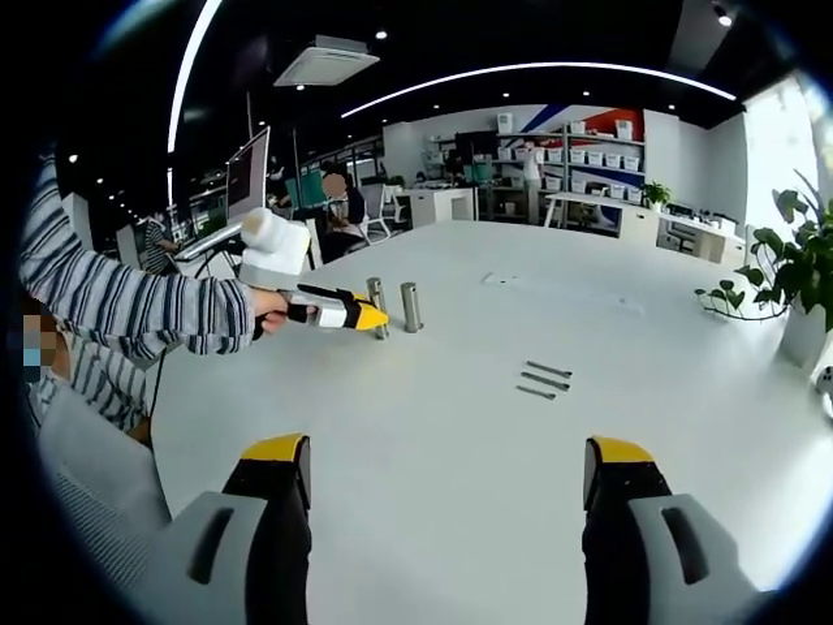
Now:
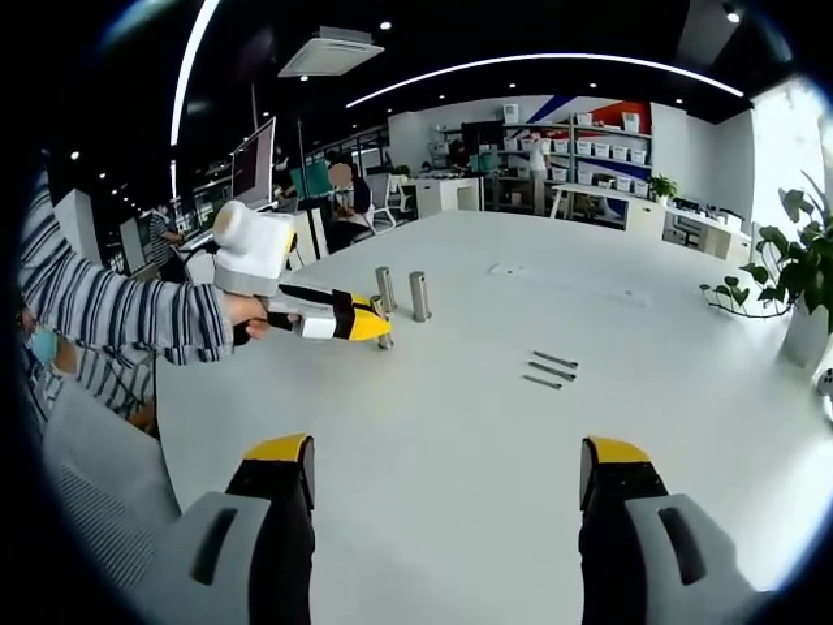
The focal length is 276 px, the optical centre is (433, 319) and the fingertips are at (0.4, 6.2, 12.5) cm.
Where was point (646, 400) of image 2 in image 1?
[641, 407]
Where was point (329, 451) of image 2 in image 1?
[326, 453]
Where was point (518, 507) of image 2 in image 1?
[512, 516]
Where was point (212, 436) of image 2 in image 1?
[206, 442]
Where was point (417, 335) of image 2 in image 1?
[409, 344]
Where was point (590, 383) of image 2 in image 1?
[584, 391]
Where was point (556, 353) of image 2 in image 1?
[549, 363]
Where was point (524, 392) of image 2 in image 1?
[518, 401]
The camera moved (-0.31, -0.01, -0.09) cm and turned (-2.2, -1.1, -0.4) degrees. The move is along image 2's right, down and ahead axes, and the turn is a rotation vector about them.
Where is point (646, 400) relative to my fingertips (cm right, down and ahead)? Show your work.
Match in image 1: (641, 407)
Lens distortion: too large to triangulate
Depth ≈ 20.5 cm
Right of the camera ≈ 21.1 cm
Down from the camera ≈ 8.1 cm
Offset = (right, down, depth) - fingertips = (21.1, 8.1, 20.5) - (0.4, 6.2, 12.5) = (20.7, 1.9, 8.0) cm
If I closed now, would that point be between the fingertips? no
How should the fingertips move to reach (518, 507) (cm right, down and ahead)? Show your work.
Match in image 1: (512, 516)
Lens distortion: too large to triangulate
Depth ≈ 15.0 cm
Right of the camera ≈ 5.8 cm
Down from the camera ≈ 12.8 cm
Offset = (right, down, depth) - fingertips = (5.8, 12.8, 15.0) - (0.4, 6.2, 12.5) = (5.4, 6.6, 2.5) cm
If I closed now, would that point be between the fingertips? no
